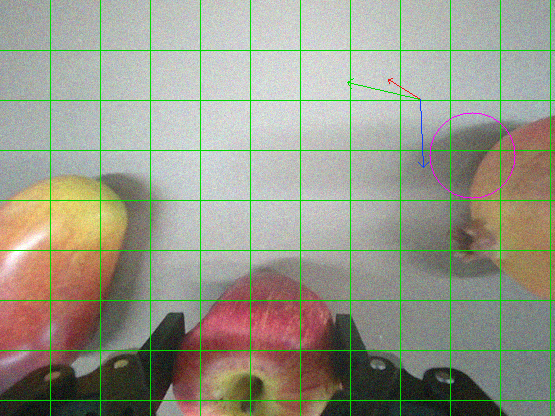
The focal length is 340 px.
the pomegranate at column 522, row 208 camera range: 11 cm
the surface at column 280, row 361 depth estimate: 12 cm
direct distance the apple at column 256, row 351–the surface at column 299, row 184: 9 cm
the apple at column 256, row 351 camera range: 12 cm
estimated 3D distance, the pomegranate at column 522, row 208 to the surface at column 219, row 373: 12 cm
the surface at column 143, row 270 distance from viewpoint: 19 cm
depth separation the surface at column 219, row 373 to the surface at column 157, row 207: 6 cm
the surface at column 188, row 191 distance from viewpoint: 18 cm
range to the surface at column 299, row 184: 17 cm
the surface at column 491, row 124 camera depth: 16 cm
